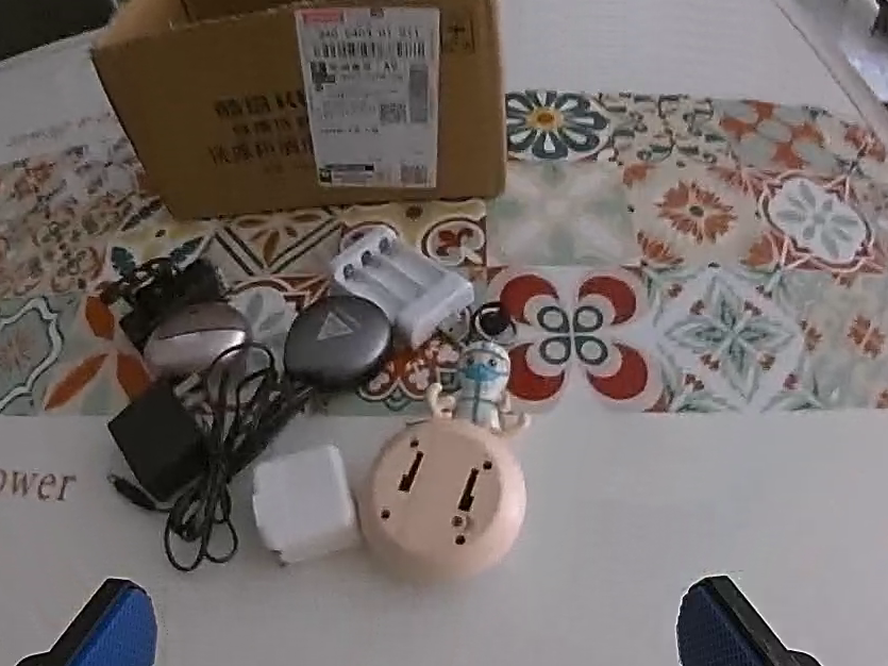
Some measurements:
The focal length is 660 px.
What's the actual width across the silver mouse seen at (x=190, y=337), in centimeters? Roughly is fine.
Somewhere near 6 centimeters.
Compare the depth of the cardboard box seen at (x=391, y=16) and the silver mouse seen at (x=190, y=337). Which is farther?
The silver mouse, it's more distant.
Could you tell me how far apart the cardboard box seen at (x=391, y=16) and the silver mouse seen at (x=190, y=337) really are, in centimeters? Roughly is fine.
They're about 20 centimeters apart.
